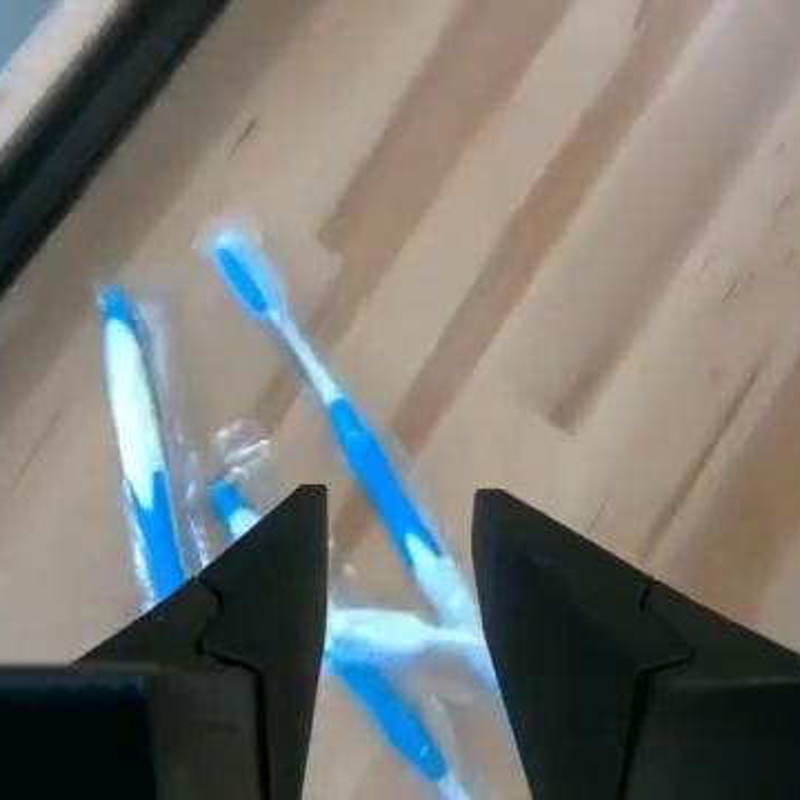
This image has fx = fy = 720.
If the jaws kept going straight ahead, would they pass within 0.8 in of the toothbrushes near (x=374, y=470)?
Nope.
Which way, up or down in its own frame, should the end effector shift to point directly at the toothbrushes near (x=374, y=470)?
down
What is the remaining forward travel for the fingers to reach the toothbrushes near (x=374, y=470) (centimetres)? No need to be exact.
12
